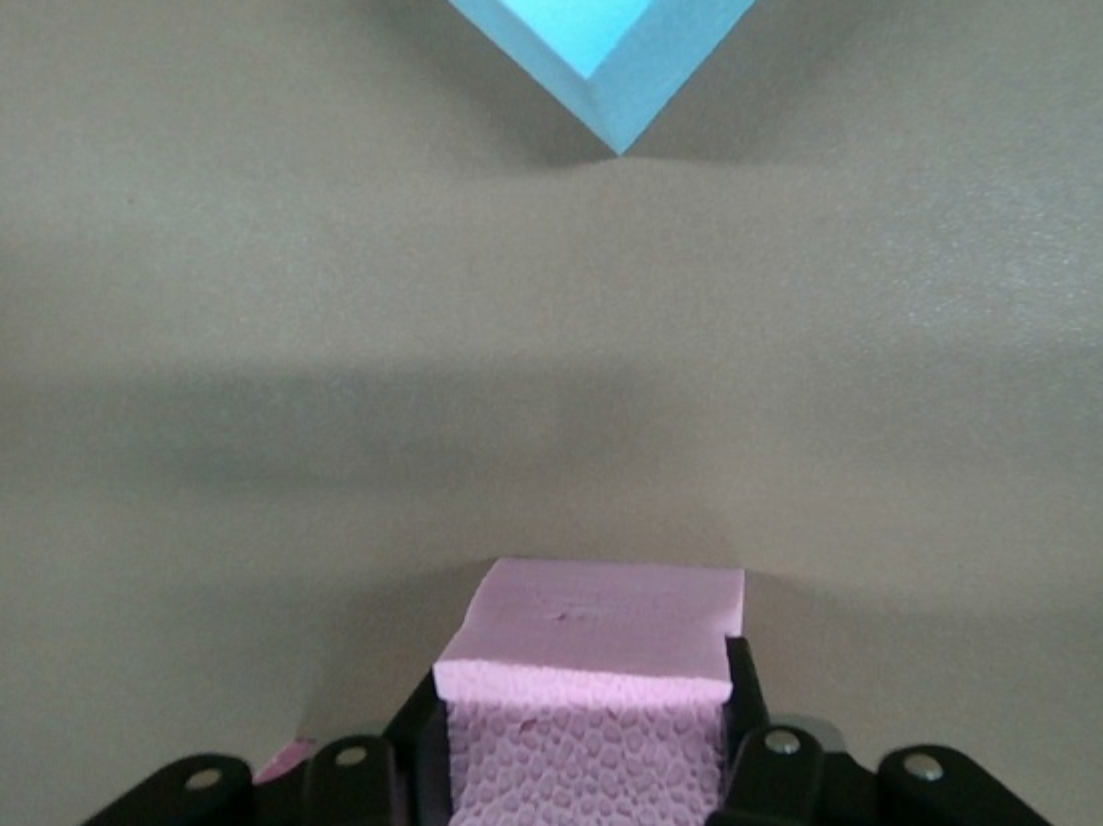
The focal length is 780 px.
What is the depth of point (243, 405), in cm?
19.2
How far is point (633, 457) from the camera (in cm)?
18.5
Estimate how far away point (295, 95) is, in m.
0.185
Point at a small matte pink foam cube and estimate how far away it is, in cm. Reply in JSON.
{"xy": [557, 633], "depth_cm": 14.3}
